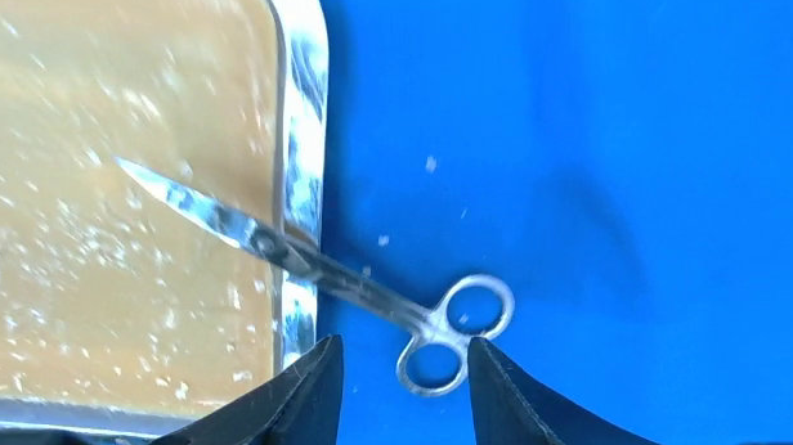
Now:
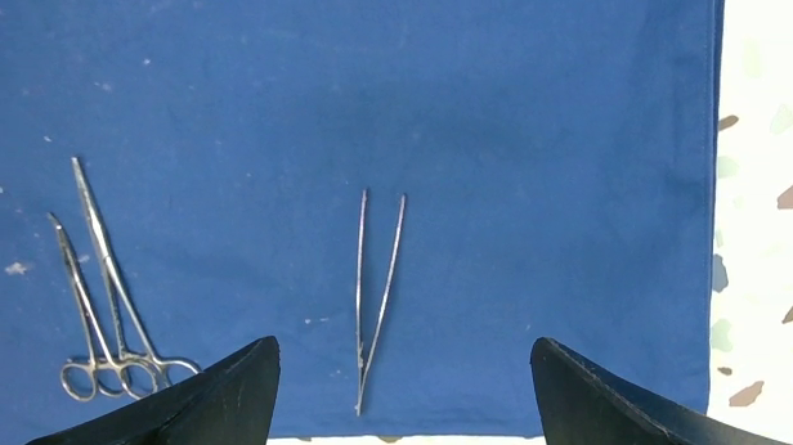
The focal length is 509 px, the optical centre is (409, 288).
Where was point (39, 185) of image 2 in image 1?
out of view
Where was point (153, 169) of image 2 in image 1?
out of view
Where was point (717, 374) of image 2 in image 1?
out of view
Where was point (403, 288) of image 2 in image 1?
out of view
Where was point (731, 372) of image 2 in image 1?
out of view
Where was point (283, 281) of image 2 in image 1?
out of view
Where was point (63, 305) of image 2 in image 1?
out of view
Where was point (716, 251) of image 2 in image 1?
out of view
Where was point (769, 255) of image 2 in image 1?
out of view
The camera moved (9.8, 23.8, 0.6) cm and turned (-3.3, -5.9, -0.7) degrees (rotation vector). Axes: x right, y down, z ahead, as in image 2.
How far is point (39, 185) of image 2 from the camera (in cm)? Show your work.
Same point in image 1: out of view, so can't triangulate
Estimated depth ≈ 27.6 cm
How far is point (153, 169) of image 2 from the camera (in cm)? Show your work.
Same point in image 1: out of view, so can't triangulate
Estimated depth ≈ 26.6 cm
